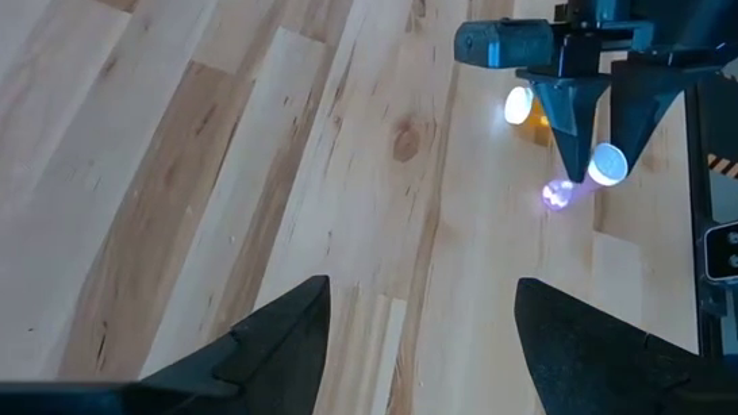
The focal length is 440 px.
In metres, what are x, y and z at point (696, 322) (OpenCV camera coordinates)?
(0.254, 0.089, 0.320)

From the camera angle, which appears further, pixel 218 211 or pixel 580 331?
pixel 218 211

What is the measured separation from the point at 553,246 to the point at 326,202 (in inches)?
6.61

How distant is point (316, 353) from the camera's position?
9.1 cm

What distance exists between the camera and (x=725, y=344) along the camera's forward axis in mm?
318

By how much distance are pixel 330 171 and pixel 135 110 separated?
0.409ft

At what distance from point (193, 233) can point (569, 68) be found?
9.00 inches

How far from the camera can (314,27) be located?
33.0 cm

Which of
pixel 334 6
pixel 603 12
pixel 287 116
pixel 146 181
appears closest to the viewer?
pixel 603 12

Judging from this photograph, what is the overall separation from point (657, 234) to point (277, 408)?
1.203 ft

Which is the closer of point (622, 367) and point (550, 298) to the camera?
point (622, 367)

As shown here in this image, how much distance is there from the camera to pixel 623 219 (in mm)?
335

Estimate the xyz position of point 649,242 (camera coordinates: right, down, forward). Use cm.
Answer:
(22.4, 2.8, 33.4)

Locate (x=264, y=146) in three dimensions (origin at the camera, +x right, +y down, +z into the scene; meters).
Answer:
(-0.067, -0.039, 0.289)

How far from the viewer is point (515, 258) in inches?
11.94

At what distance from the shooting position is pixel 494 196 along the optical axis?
316mm

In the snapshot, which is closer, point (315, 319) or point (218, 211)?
point (315, 319)

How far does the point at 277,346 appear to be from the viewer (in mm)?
69

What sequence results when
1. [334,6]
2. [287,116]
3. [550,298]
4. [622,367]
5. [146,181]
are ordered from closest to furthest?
[622,367] → [550,298] → [146,181] → [287,116] → [334,6]

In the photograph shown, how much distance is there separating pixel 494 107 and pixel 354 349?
0.213 m

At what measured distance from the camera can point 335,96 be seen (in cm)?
31.4

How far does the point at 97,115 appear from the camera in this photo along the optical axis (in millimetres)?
272

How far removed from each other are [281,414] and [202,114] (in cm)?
25.3
